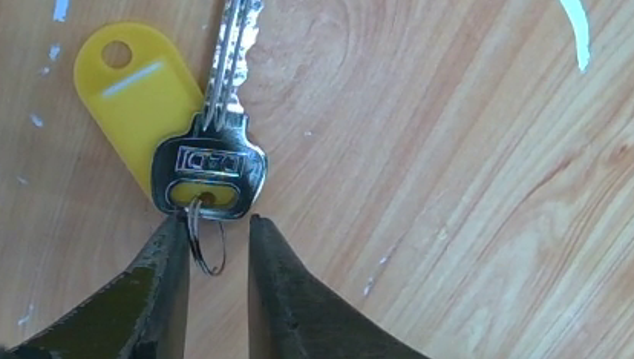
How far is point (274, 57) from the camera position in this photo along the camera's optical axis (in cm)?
13.8

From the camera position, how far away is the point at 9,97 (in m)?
0.128

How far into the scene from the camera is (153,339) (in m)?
0.081

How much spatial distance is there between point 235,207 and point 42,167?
43 mm

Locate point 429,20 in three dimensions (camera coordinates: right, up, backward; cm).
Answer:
(2.3, 3.4, -14.3)

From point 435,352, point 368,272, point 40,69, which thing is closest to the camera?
point 40,69

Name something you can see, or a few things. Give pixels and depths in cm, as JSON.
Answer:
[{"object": "yellow-tagged key", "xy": [225, 105], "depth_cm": 13.6}]

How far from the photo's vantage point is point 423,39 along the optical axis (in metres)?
0.145

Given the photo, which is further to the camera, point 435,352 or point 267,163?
point 435,352

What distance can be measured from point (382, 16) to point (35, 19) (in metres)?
0.070

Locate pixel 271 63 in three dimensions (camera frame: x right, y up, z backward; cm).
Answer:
(-1.0, 2.4, -13.9)

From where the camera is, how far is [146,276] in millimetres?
103

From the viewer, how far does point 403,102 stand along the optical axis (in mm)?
152

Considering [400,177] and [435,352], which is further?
[435,352]

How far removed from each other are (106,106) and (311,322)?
0.068 m

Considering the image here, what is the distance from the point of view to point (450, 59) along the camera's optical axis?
149mm

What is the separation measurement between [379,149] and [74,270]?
77mm

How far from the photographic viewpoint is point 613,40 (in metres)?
0.158
